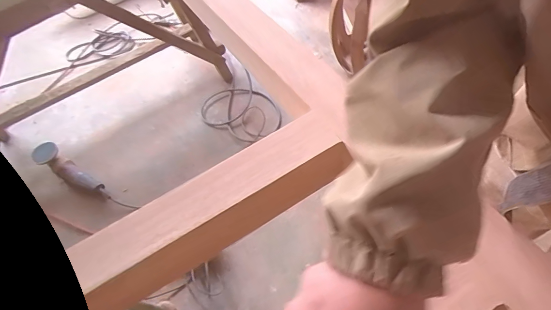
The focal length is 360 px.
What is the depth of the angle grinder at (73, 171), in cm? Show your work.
Edges: (34, 147), (109, 197)
True size ≈ 30.7 cm
Size in pixels = √((109 − 34)² + (197 − 147)²) = 90 px
Depth = focal length × true size ÷ size in pixels = 360 × 30.7 ÷ 90 = 122.8 cm
